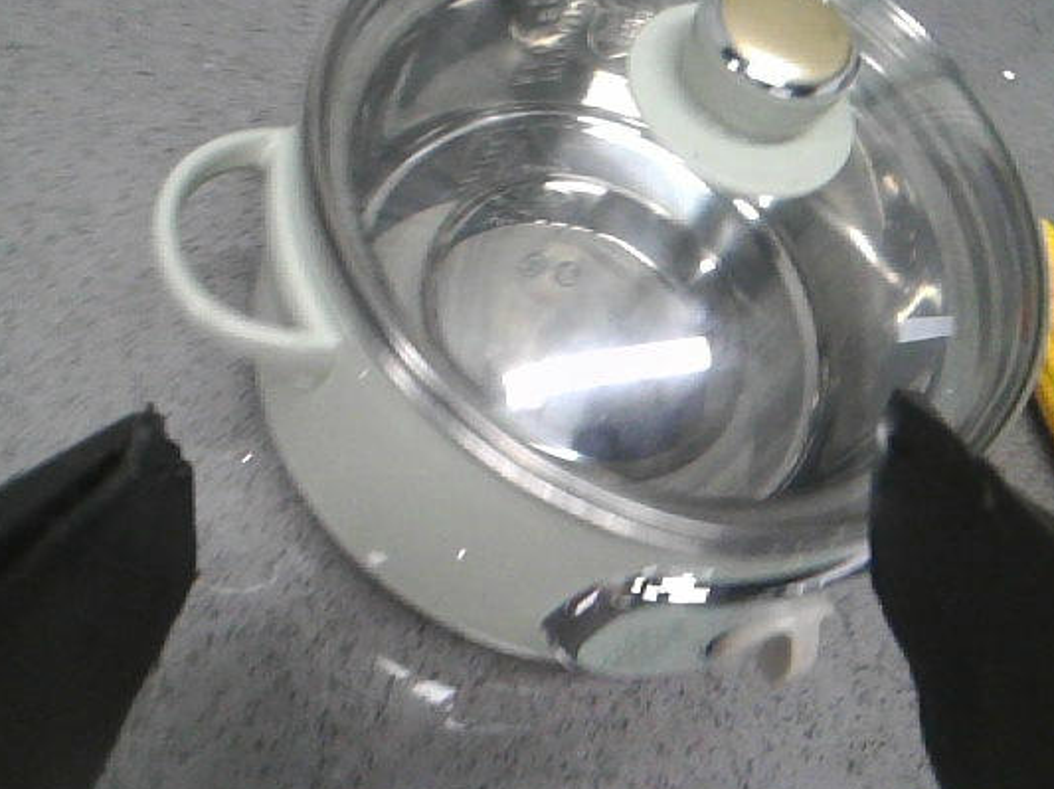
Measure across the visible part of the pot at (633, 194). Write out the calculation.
Actual span ≈ 26.7 cm
Edge pixels: (353, 554), (899, 9)
Span in the image = √((899 - 353)² + (554 - 9)²) = 771 px
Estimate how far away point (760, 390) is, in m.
0.368
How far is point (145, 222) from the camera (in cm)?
39.5
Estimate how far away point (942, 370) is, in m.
0.311
